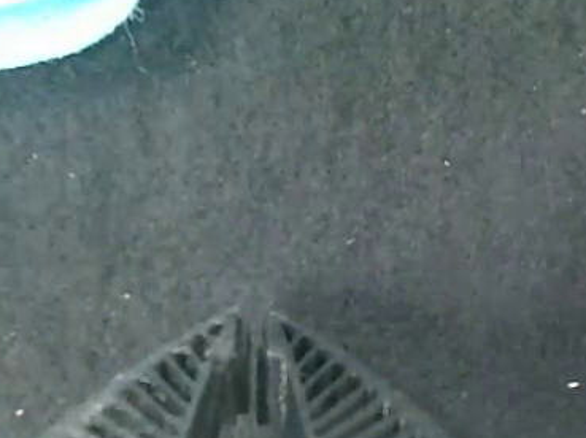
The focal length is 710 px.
> Taking depth into account, what's the distance between pixel (156, 418) and pixel (21, 175)? Report lengths in inches. Answer in JSON.
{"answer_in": 3.3}
> Give the depth of pixel (462, 359) relative to the camera. Report lengths in inches. Answer in JSON.
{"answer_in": 5.6}
> Where along the depth axis is pixel (437, 229), counting from the camera? Report lengths in inches. Answer in JSON.
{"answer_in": 5.9}
> Depth estimate for pixel (221, 108), please. Report lengths in inches. Answer in JSON.
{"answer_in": 6.2}
> How far is pixel (104, 318) located from pixel (462, 359)? Report lengths in inches. Answer in JSON.
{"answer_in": 2.9}
> Pixel (104, 318) — depth? Report lengths in inches. Answer in JSON.
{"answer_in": 5.9}
> Give an estimate of the distance between pixel (172, 89) and pixel (221, 108). Report lengths in inches. Answer in JSON.
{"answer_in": 0.5}
